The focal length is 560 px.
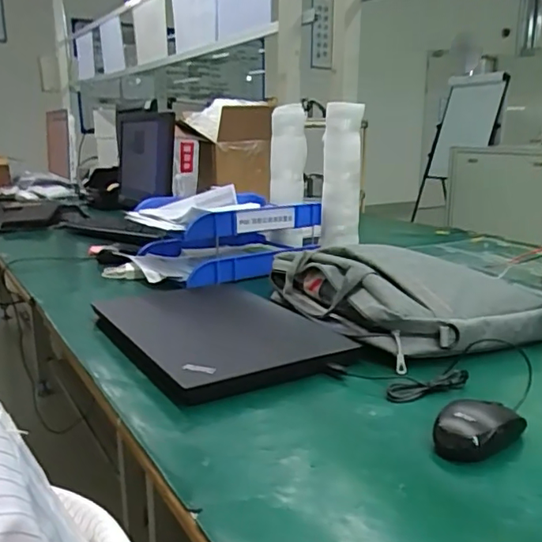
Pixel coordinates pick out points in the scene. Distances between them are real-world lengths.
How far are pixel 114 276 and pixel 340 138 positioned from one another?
1.754ft

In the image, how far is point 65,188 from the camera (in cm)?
237.8

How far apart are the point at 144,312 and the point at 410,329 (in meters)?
0.402

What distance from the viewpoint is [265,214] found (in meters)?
1.121

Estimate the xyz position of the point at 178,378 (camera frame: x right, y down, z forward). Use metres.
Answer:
(-0.102, 0.120, 0.620)

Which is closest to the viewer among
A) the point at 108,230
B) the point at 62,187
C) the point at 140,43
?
the point at 108,230

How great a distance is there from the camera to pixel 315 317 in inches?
34.11

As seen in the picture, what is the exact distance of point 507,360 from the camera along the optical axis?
0.739 m

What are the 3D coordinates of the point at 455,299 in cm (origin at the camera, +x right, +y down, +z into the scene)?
(26.6, 4.0, 79.5)

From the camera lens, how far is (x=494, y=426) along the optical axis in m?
0.525

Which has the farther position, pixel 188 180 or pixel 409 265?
pixel 188 180

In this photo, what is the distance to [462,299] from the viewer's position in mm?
801

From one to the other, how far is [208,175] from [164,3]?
658mm

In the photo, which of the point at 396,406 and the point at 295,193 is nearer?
the point at 396,406

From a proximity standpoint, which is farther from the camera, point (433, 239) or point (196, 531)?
point (433, 239)

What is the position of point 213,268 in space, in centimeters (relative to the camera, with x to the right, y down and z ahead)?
(-11.1, -0.5, 108.2)

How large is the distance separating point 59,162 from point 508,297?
217.5cm

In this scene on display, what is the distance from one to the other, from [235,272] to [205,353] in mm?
467

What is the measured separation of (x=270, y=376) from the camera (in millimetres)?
661

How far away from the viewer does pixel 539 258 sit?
115.7 centimetres

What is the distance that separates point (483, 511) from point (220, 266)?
728 millimetres

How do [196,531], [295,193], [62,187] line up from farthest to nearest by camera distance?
[62,187] > [295,193] > [196,531]

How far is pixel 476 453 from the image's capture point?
0.515 metres
